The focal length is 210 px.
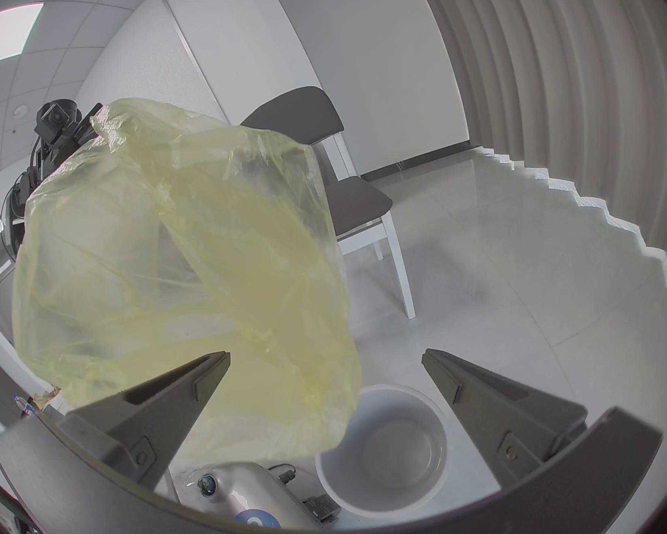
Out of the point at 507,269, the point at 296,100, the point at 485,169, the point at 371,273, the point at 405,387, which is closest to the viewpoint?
the point at 405,387

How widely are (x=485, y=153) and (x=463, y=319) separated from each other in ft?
5.613

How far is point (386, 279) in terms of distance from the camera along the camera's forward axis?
897 millimetres

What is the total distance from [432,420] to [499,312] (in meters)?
0.470

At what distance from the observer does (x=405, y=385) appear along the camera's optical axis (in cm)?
55.0

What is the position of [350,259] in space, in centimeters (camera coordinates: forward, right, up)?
(110.3, 8.8, 3.8)

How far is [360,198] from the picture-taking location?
0.522 meters

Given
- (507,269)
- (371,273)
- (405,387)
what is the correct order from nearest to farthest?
(405,387)
(507,269)
(371,273)

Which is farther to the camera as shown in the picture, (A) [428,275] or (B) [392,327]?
(A) [428,275]

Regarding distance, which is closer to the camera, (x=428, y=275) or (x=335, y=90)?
(x=428, y=275)

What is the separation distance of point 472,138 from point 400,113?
712mm

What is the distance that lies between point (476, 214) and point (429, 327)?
2.312 feet

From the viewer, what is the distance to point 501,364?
464 mm

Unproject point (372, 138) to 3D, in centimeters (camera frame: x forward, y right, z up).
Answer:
(164.3, 35.8, 112.7)

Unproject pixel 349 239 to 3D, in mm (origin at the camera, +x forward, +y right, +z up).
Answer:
(512, 40, 67)

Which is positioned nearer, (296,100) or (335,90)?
(296,100)

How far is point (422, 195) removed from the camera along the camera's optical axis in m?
1.315

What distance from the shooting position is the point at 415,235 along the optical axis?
1.042 metres

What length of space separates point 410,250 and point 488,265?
359mm

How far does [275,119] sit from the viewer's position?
1.989 feet

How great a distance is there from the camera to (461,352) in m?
0.547

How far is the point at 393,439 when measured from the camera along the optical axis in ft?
1.449

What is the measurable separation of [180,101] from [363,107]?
175.7 centimetres
